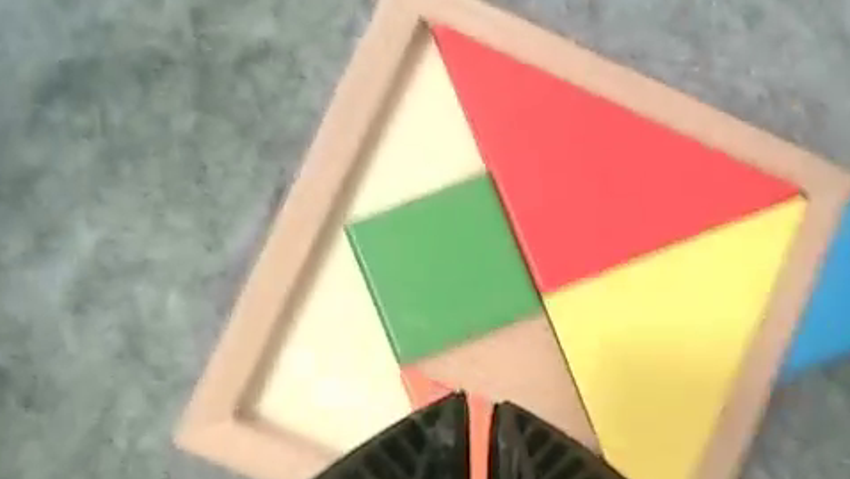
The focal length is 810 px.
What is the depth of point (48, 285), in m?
0.19
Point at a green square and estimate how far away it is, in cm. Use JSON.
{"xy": [440, 257], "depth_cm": 18.4}
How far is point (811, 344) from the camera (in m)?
0.19
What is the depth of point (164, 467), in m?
0.19
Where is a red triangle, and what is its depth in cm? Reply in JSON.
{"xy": [603, 186], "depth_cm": 18.9}
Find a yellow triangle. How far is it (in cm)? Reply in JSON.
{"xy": [653, 332], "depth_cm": 18.8}
